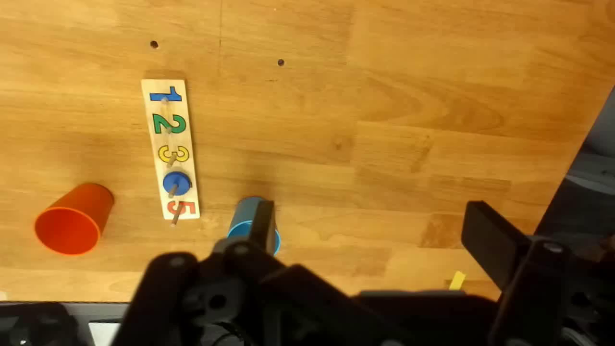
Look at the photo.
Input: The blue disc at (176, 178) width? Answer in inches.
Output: About 1.6 in, judging by the image.
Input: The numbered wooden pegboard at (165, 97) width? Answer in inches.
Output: About 2.2 in, judging by the image.
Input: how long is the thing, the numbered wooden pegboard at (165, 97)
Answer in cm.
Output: 21.4 cm, roughly.
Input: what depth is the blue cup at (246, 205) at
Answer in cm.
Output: About 53.8 cm.
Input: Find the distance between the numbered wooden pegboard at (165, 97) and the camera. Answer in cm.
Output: Looks like 46.9 cm.
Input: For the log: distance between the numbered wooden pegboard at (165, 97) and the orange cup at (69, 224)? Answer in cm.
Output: About 22.7 cm.
